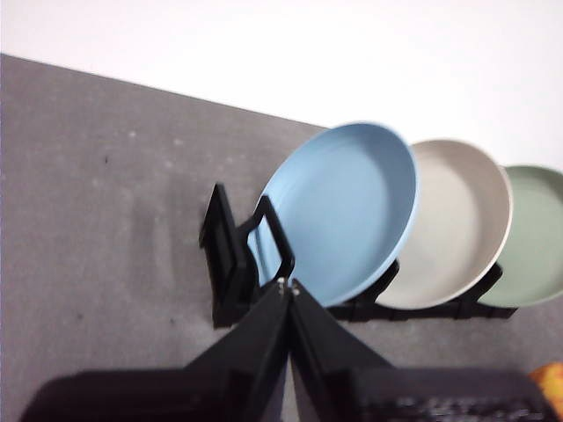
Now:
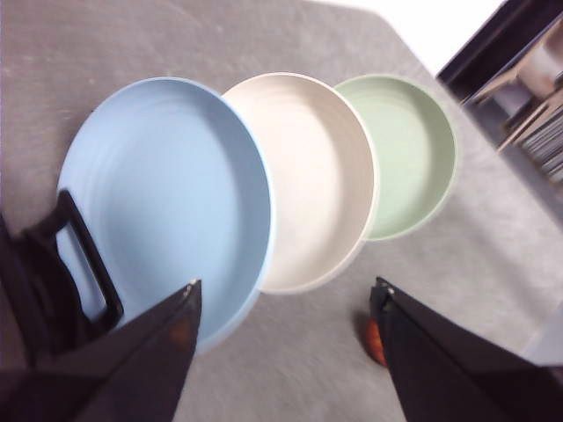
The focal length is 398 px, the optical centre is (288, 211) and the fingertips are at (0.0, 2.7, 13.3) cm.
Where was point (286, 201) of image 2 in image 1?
[428, 239]
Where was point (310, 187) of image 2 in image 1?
[452, 228]
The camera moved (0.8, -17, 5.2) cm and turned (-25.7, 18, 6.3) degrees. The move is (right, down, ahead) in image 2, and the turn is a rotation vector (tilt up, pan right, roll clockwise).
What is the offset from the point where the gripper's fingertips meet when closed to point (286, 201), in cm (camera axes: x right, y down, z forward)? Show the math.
Match in image 1: (428, 239)
Lens distortion: small
Corrected for the turn = (428, 239) rotated by (25.7, -18, -6.3) degrees = (293, 46)
Shift in y = 46 - 201 = -155 px
Pixels from centre = 46 - 211 = -165 px
Depth = (focal length × move down - pixels from centre × move ahead) / shift = (398 × (-17) - (-165) × 5.2) / (-155) = (-6766 - (-858)) / (-155) = -5908 / (-155) = 38.1 cm
Right of the camera = (x - centre x) × depth / focal length = (286 - 288) × 38.1 / 398 = -0.2 cm
Down from the camera = (y - centre y) × depth / focal length = (201 - 211) × 38.1 / 398 = -1.0 cm
From the fingertips = (right, down, depth) - fingertips = (-0.2, -1.0, 38.1) - (0.0, 2.7, 13.3) = (-0.2, -3.7, 24.8) cm
If I closed now, would that point be between the fingertips? no
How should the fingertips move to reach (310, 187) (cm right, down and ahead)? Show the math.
Match in image 1: (452, 228)
Lens distortion: small
Corrected for the turn = (452, 228) rotated by (25.7, -18, -6.3) degrees = (316, 33)
Shift in y = 33 - 187 = -154 px
Pixels from centre = 33 - 211 = -178 px
Depth = (focal length × move down - pixels from centre × move ahead) / shift = (398 × (-17) - (-178) × 5.2) / (-154) = (-6766 - (-925.6)) / (-154) = -5840.4 / (-154) = 37.9 cm
Right of the camera = (x - centre x) × depth / focal length = (310 - 288) × 37.9 / 398 = 2.1 cm
Down from the camera = (y - centre y) × depth / focal length = (187 - 211) × 37.9 / 398 = -2.3 cm
From the fingertips = (right, down, depth) - fingertips = (2.1, -2.3, 37.9) - (0.0, 2.7, 13.3) = (2.1, -5.0, 24.6) cm
If I closed now, would that point be between the fingertips? no
